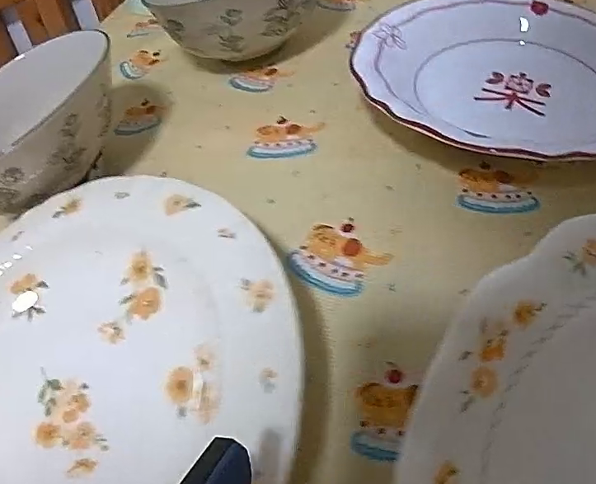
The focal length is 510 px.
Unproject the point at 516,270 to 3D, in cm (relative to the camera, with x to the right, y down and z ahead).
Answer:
(6.9, 0.8, 15.0)

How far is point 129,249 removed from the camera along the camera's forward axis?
0.215m

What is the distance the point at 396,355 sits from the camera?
0.179 meters

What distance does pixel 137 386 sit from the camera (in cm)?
18.8

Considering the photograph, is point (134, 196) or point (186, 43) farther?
point (186, 43)

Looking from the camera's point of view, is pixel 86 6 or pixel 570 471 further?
pixel 86 6

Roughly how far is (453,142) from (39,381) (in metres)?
0.207

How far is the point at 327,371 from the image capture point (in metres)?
0.182

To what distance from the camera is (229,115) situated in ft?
0.986

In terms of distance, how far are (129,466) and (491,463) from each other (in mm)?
128

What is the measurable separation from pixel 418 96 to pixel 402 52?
0.112 feet

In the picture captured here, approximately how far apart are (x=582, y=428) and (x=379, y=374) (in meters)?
0.074

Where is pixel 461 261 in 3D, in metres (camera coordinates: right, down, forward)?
(0.066, 0.008, 0.199)

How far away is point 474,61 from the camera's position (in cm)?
28.2

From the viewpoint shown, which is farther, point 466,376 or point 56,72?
point 56,72

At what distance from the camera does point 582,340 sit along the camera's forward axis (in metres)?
0.150

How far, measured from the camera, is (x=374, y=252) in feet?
0.692
